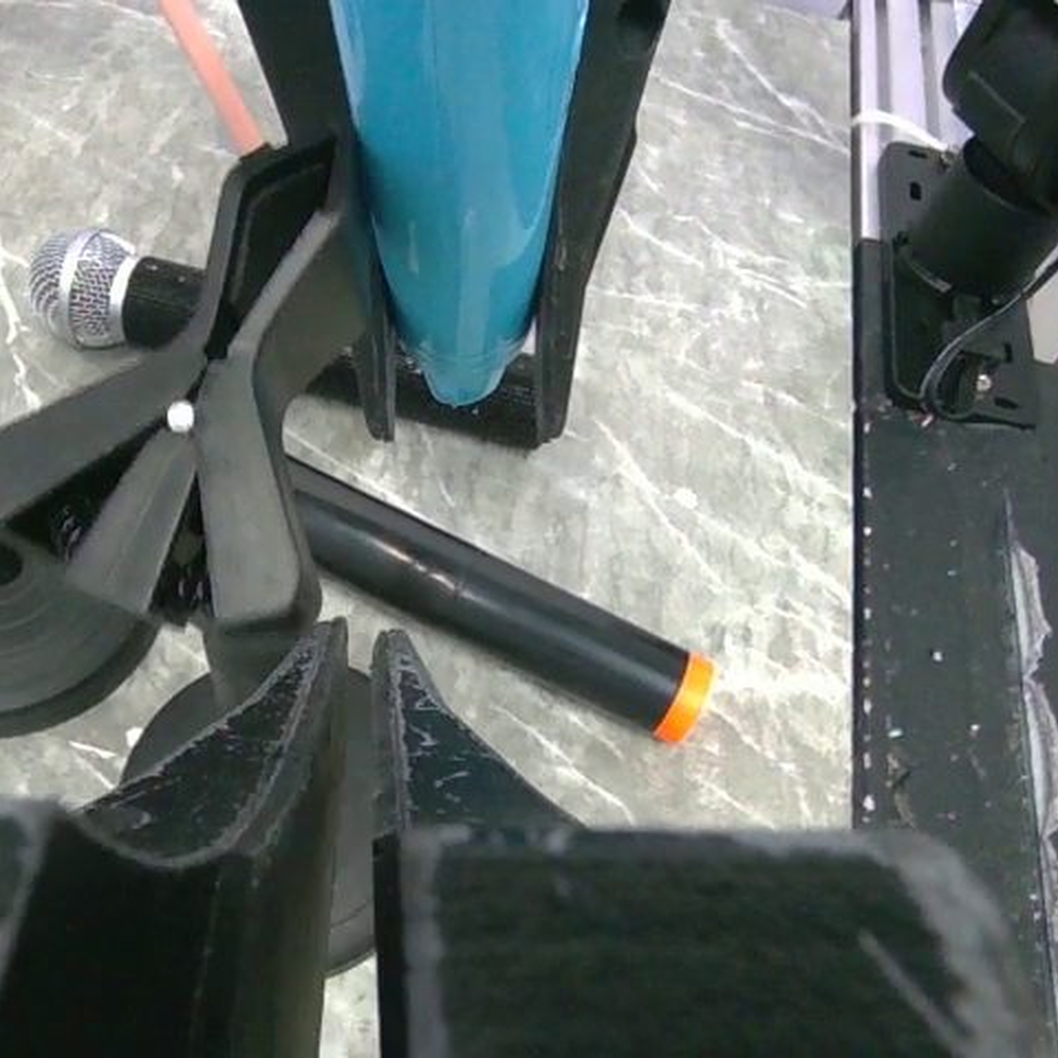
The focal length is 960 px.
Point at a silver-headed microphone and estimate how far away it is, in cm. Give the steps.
Position in the image: (87, 258)
Edge pixels: (71, 343), (88, 229)
Span in the image = √((88 - 71)² + (343 - 229)²) = 115 px
True span ≈ 4.8 cm
Depth = focal length · true span / span in the image = 960 · 4.8 / 115 = 40.1 cm
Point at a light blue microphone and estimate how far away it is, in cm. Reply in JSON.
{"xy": [457, 65], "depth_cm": 12.5}
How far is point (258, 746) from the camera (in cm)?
9.5
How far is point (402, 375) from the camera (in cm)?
39.5
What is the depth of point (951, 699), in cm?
36.5
